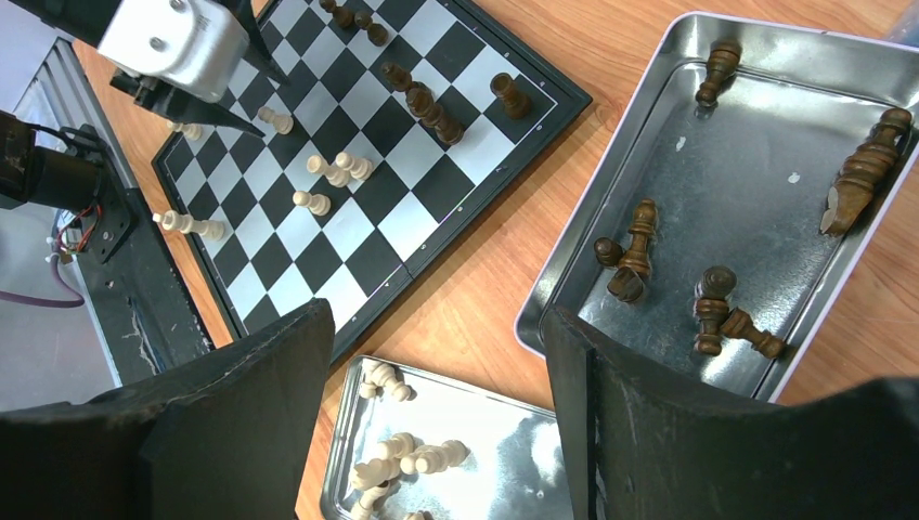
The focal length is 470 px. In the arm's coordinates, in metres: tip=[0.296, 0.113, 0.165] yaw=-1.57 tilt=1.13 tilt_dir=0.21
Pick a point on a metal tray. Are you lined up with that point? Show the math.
Metal tray: pixel (747, 141)
Where the gripper would land if lowered straight down: (526, 330)
Error right in the image ≈ 0.116 m
Error up in the image ≈ 0.100 m
Image right, in the arm's axes = (cos(yaw), sin(yaw)) = (cos(-1.57), sin(-1.57)) = (0.001, -1.000)
Image up, in the arm's axes = (-sin(yaw), cos(yaw)) = (1.000, 0.001)
Move = error right · image right + error up · image up = 0.116 · (0.001, -1.000) + 0.100 · (1.000, 0.001) = (0.100, -0.116) m
Goal = tip + move = (0.296, 0.113) + (0.100, -0.116) = (0.396, -0.003) m
Length of the move = √(0.100² + (-0.116)²) = 0.153 m
Lined up (within 0.02 m)? 0.153 ≥ 0.02, so no
